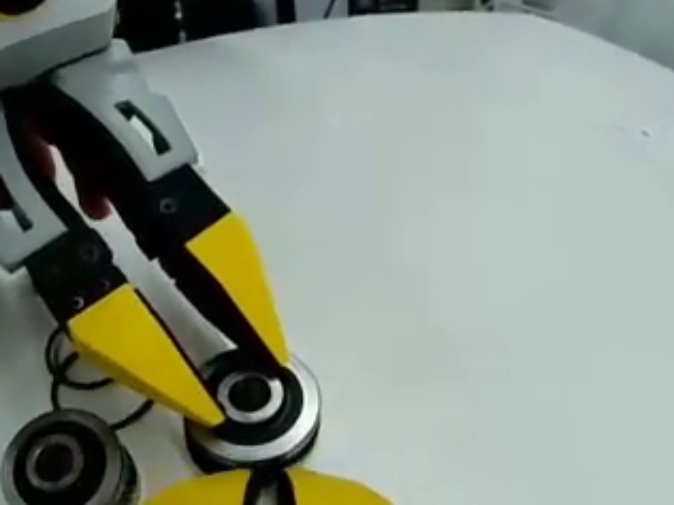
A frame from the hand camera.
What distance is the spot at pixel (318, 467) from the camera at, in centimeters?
13.0
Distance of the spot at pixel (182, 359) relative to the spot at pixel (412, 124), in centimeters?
27.0
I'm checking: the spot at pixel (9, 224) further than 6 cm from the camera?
yes
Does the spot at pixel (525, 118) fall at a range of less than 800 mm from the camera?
yes
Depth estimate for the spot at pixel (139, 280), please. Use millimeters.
190
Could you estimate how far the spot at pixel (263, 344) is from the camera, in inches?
5.3
